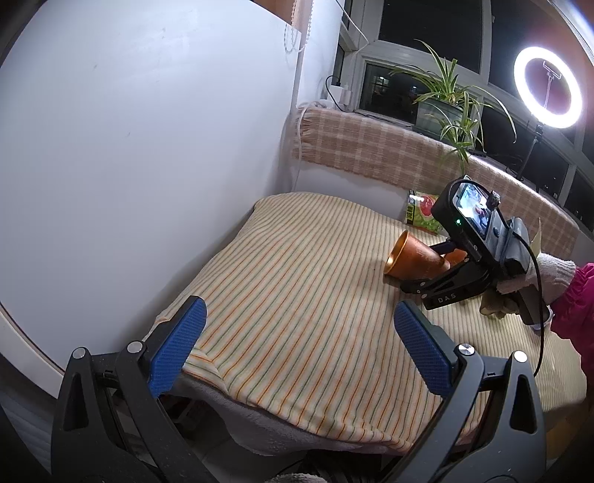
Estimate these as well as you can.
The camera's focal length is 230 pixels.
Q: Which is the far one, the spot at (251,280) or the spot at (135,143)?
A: spot at (251,280)
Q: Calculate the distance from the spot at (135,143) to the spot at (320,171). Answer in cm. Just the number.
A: 43.2
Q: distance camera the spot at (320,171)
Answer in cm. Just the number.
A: 54.5
